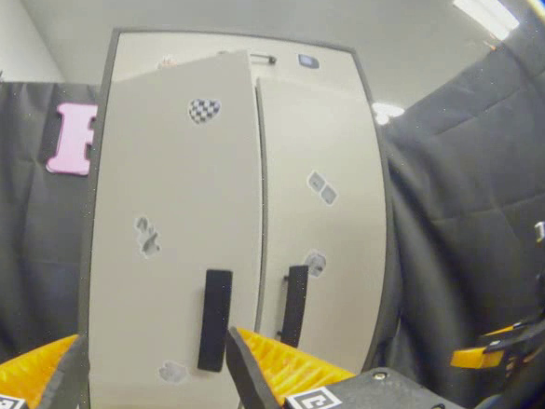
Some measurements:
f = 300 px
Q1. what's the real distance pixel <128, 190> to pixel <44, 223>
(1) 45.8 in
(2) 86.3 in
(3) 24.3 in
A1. (3) 24.3 in

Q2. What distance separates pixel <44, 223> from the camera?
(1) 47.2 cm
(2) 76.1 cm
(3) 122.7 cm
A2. (2) 76.1 cm

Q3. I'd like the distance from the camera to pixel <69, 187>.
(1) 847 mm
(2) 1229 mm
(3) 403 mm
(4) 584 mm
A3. (1) 847 mm

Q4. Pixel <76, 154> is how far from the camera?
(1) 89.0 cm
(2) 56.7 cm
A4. (1) 89.0 cm

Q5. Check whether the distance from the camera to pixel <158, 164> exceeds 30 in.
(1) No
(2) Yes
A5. (1) No

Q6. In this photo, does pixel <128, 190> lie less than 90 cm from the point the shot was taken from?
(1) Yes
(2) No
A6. (1) Yes

